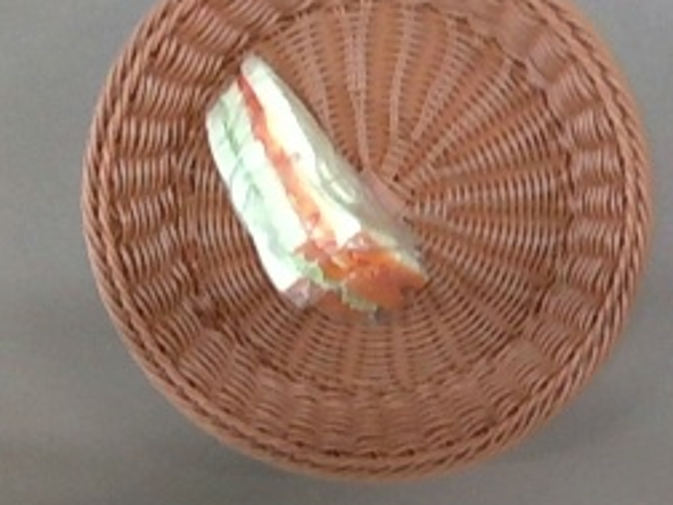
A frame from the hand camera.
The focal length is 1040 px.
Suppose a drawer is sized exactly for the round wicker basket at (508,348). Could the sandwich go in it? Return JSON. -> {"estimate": "yes"}
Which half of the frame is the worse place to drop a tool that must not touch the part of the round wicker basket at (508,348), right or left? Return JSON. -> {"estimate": "right"}
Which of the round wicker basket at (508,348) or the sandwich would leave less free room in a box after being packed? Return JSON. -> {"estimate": "the round wicker basket"}
